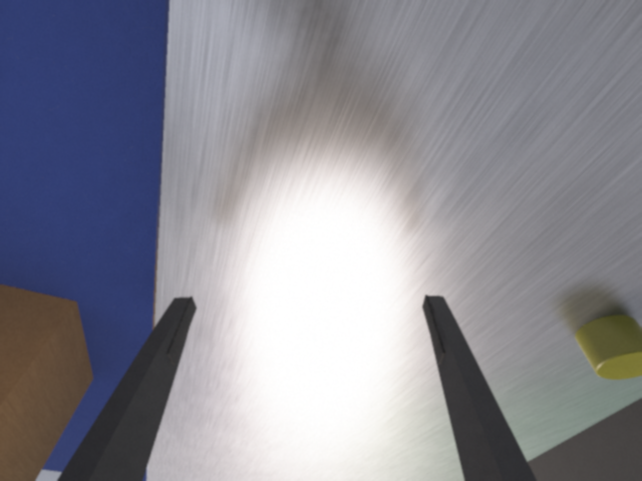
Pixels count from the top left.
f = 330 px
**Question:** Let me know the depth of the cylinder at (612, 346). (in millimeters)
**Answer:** about 192 millimeters

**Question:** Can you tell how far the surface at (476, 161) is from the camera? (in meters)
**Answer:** about 0.139 meters

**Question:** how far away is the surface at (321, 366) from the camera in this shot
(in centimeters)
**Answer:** about 25.9 centimeters

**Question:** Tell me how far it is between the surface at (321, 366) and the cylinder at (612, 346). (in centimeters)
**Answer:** about 18.4 centimeters

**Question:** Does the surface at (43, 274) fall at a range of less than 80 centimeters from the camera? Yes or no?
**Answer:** no

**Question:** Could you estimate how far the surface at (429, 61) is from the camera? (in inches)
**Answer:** about 4.5 inches

